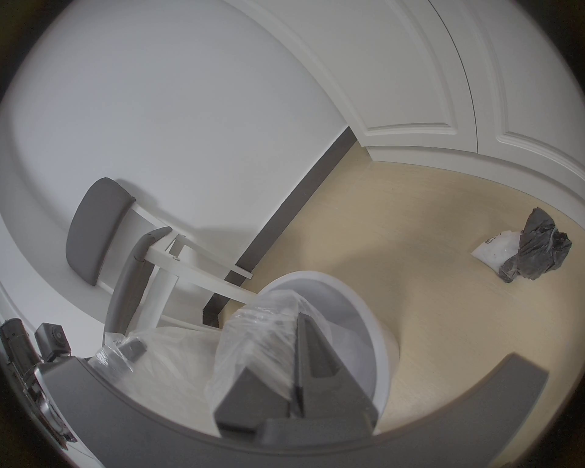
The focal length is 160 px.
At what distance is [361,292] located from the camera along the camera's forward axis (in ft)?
1.19

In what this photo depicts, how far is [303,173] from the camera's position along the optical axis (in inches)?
27.36

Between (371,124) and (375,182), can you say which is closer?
(371,124)

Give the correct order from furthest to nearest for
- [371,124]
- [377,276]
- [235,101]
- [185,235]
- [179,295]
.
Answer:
[179,295], [185,235], [235,101], [371,124], [377,276]

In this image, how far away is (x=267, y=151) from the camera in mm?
594

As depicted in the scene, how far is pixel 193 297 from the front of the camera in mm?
673

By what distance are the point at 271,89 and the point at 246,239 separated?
25.70 inches

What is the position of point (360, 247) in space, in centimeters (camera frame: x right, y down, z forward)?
(19.6, 3.8, 43.2)

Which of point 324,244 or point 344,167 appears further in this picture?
point 344,167

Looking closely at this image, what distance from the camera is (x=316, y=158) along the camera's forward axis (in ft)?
2.28

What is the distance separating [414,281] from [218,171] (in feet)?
2.30

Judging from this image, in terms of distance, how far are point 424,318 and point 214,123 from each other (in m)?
0.83

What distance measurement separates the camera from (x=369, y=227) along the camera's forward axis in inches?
17.47

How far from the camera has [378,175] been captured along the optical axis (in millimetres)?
518

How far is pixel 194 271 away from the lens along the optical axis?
0.26 metres

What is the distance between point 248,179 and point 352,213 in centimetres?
42.0

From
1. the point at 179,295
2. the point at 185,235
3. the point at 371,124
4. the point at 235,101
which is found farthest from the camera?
the point at 179,295

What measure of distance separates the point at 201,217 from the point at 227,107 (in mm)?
437

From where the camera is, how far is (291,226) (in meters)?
0.73

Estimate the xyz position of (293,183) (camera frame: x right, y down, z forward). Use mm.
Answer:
(7, -230, 697)

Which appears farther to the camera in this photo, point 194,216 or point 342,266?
point 194,216

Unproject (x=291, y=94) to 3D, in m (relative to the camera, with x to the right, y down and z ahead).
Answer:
(-0.006, -0.591, 0.531)

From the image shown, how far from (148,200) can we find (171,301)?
0.48 metres
